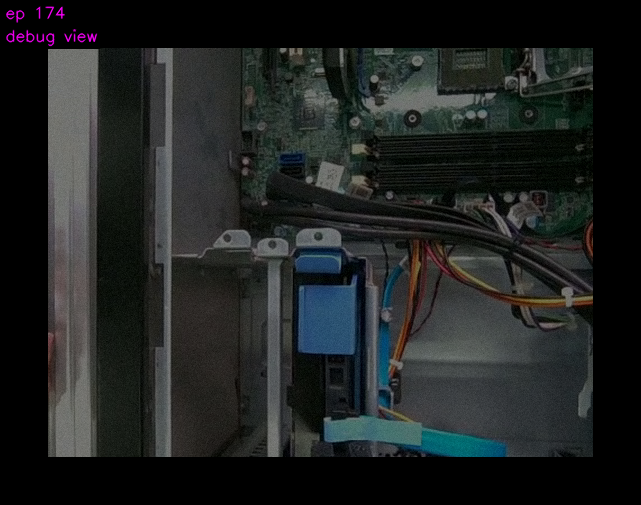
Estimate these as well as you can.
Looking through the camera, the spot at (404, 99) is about 0.31 m away.
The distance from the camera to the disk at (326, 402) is 0.17 m.
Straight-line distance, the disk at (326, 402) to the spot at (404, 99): 0.22 m.
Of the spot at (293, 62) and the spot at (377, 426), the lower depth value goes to the spot at (377, 426).
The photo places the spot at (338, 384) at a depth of 0.17 m.
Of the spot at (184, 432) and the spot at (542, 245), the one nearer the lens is the spot at (184, 432).
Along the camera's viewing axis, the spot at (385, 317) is 0.24 m out.
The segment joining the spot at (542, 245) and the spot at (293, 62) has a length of 0.21 m.
